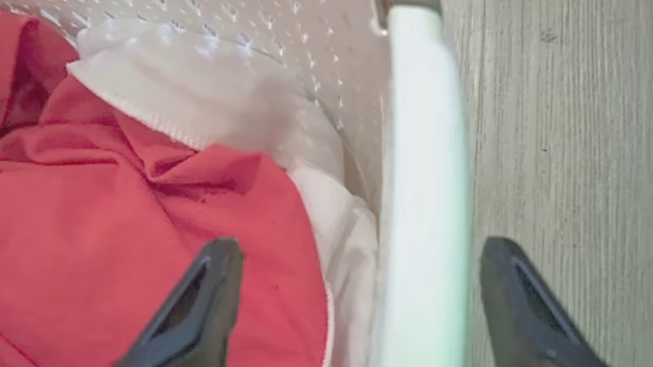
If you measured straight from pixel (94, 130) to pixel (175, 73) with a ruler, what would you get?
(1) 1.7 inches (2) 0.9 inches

1

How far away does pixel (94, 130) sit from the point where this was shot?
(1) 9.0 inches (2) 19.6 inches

1

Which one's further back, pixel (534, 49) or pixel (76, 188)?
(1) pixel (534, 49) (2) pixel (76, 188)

1

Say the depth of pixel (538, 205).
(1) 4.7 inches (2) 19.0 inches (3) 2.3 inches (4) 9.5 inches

4

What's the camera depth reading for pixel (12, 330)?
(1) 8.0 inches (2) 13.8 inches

1

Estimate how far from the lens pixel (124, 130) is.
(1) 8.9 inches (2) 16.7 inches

1

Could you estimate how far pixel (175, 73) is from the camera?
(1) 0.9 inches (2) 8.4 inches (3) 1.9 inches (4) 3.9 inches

2

